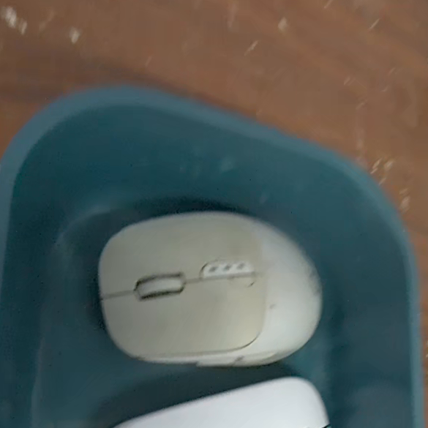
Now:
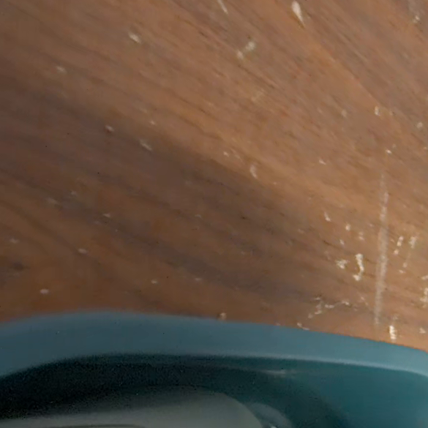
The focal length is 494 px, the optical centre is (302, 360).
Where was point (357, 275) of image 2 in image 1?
hidden
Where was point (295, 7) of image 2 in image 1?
[282, 24]
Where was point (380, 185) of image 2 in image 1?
[356, 127]
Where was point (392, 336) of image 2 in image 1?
hidden
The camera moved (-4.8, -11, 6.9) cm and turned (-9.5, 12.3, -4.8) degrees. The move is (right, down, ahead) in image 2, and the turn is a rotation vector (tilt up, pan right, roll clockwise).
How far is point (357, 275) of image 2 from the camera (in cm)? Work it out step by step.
In image 1: hidden, so can't triangulate
Depth by eye: about 19.5 cm
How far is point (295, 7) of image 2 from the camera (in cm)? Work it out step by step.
In image 1: (282, 24)
Lens distortion: small, but non-square pixels can throw off triangulation
Depth by eye: about 16.7 cm
